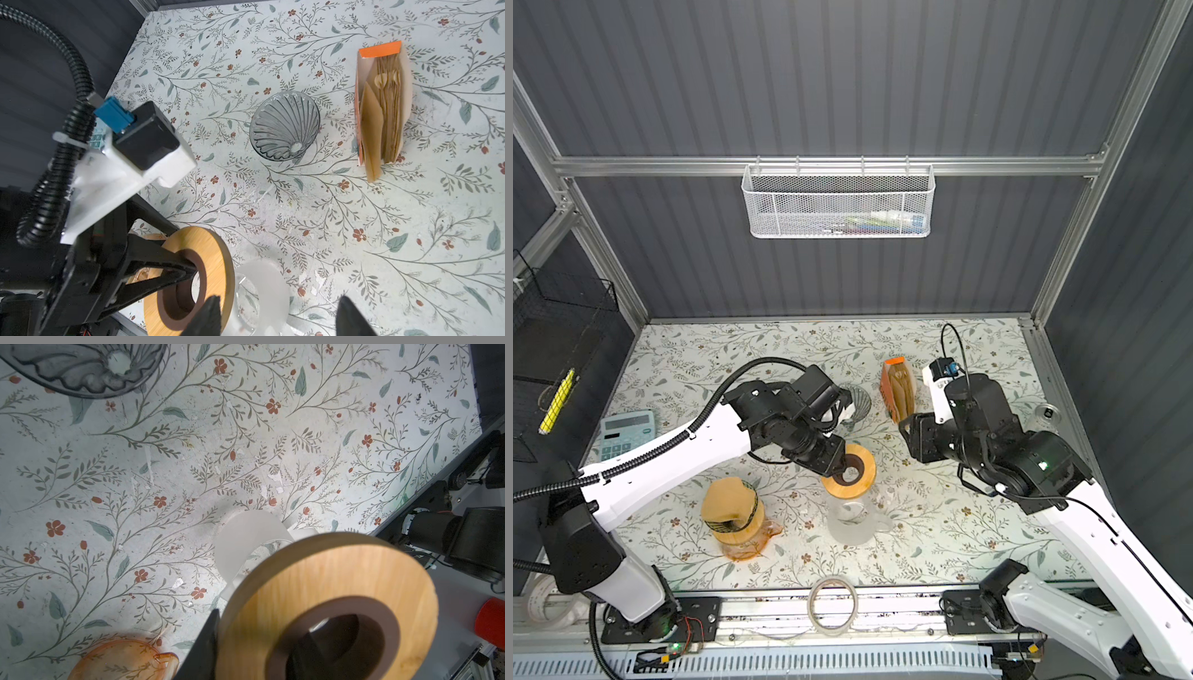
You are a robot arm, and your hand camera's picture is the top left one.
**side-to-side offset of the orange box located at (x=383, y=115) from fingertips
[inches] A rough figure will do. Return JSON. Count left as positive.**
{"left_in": -6}

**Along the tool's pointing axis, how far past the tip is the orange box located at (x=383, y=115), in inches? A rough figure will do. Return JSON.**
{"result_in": 10}

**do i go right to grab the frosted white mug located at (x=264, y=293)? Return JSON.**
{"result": false}

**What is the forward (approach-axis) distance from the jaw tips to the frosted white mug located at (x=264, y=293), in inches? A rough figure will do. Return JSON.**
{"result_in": 6}

